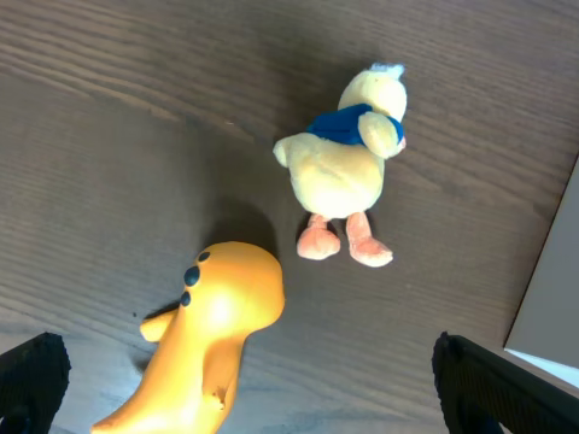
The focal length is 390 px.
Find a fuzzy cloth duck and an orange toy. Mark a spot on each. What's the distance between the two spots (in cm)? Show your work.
Fuzzy cloth duck: pixel (333, 156), depth ~ 25.5 cm
Orange toy: pixel (180, 403), depth ~ 22.1 cm
Offset in the image plane ~ 17.3 cm
Depth offset = 25.5 - 22.1 = 3.4 cm
Distance = sqrt(offset in the image plane**2 + depth offset**2) = sqrt(17.3**2 + 3.4**2) = 17.6 cm
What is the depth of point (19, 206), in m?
0.300
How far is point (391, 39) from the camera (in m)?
0.341
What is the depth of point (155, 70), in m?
0.322
